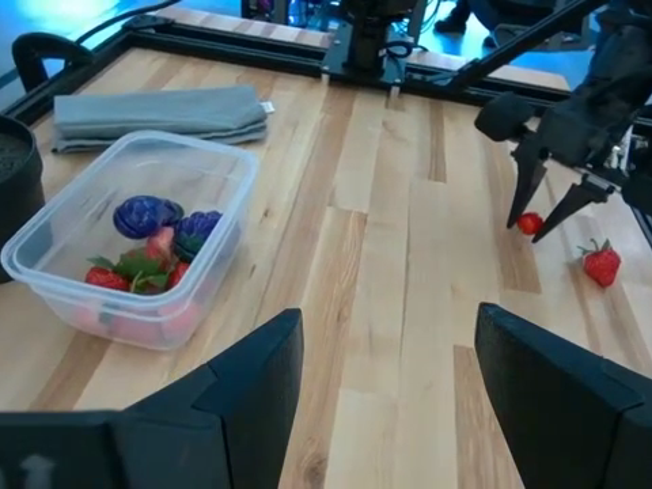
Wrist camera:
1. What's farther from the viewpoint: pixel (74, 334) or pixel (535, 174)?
It's pixel (535, 174).
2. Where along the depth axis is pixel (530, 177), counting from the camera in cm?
Roughly 42.2 cm.
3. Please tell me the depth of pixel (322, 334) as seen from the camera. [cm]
Its depth is about 35.9 cm.
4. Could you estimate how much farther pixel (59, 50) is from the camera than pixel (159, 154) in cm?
Looks like 20.3 cm.
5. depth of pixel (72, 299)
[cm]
27.7 cm or so.
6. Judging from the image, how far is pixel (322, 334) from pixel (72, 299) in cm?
roughly 17.9 cm
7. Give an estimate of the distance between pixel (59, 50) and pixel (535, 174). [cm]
I'd say 61.5 cm.
